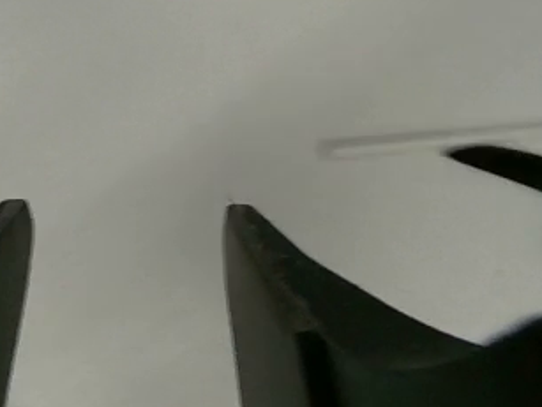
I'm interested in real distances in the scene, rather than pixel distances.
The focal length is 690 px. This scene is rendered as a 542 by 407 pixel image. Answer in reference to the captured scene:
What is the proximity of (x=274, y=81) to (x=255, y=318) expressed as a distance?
23.3 cm

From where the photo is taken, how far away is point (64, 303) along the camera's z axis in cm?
31.3

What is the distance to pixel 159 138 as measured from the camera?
1.035 feet

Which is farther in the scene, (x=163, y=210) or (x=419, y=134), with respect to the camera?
(x=419, y=134)

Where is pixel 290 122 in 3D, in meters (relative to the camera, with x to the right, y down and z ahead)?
(0.009, -0.039, 0.334)

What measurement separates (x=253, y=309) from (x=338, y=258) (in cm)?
24.5

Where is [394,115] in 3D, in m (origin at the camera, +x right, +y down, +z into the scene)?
(0.059, -0.044, 0.351)

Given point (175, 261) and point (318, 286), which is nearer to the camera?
point (318, 286)

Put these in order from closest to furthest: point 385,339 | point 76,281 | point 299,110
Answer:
1. point 385,339
2. point 76,281
3. point 299,110

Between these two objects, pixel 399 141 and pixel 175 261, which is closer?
pixel 175 261

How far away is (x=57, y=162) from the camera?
30.2cm

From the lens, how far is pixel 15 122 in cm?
29.3

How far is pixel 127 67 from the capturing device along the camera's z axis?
30.6 centimetres

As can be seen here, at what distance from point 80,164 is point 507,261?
224 millimetres

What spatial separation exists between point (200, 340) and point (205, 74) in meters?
0.127

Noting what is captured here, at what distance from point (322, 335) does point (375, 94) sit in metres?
0.278

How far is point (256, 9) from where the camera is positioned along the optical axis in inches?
12.63

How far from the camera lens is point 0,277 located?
0.118 metres

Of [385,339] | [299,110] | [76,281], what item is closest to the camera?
[385,339]

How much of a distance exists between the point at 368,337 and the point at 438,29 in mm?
298

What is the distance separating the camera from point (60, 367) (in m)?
0.317

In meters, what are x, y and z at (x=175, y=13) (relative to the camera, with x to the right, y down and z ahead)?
(-0.043, -0.087, 0.309)

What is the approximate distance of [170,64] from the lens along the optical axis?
31.2 cm
